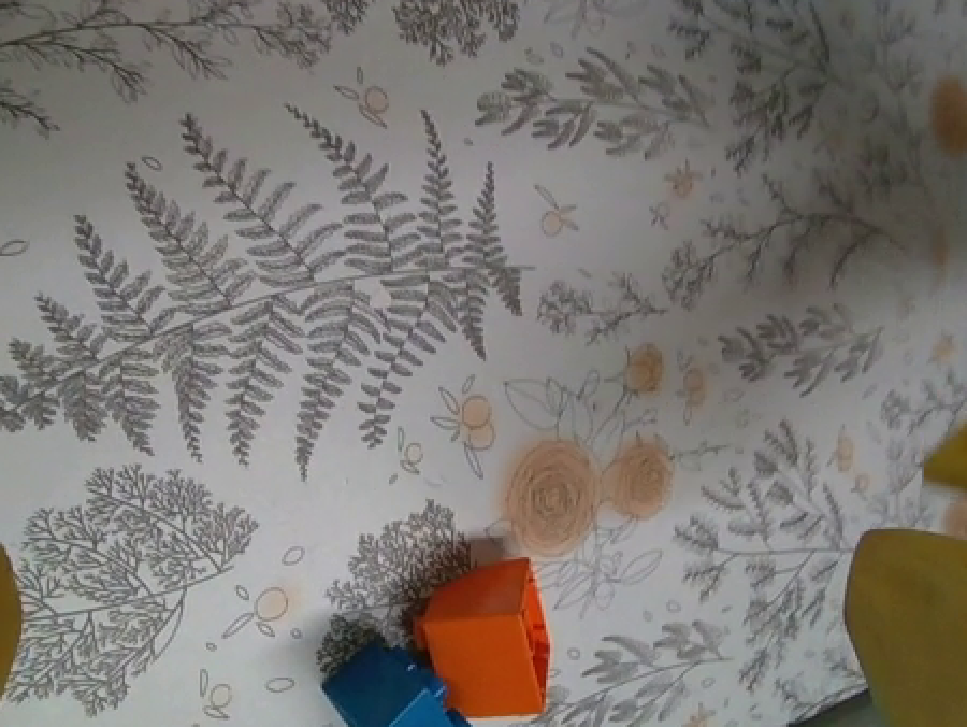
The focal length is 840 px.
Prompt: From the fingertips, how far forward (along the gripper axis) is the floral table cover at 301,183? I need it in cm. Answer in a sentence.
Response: For the fingertips to be even with the floral table cover at 301,183, the arm must advance 15.0 cm.

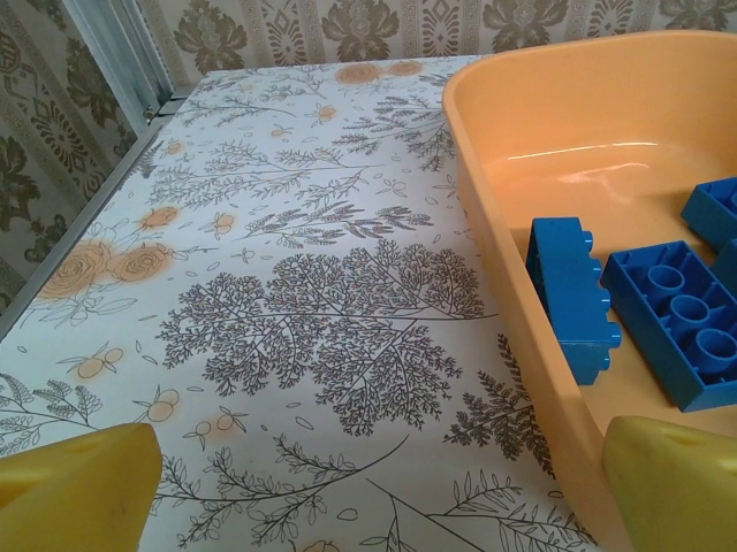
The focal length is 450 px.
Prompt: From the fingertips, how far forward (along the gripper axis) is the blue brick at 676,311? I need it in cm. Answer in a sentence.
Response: For the fingertips to be even with the blue brick at 676,311, the arm must advance 7.5 cm.

